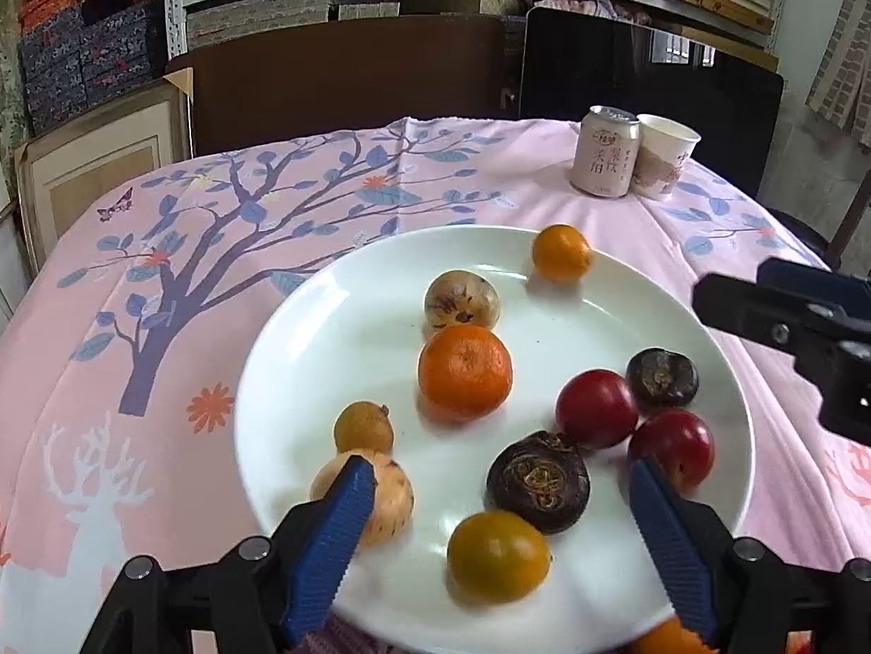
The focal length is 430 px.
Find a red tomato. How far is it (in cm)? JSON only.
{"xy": [595, 412], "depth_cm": 18.9}
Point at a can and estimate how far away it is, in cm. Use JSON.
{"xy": [603, 167], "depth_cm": 40.8}
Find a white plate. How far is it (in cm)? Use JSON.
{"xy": [341, 342], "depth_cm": 23.2}
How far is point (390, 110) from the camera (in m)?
0.973
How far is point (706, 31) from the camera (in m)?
1.030
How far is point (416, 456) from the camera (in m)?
0.199
